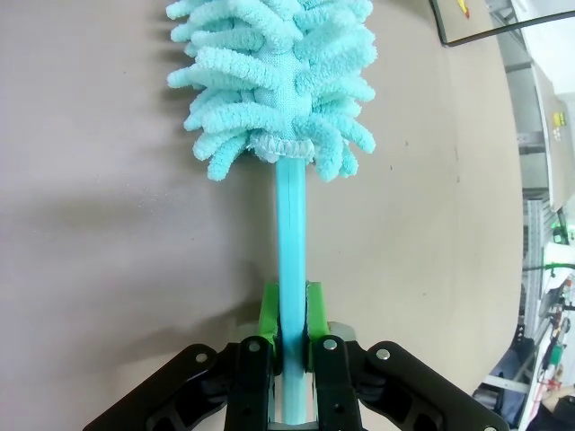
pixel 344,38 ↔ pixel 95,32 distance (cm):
10.1
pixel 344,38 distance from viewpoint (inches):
3.9
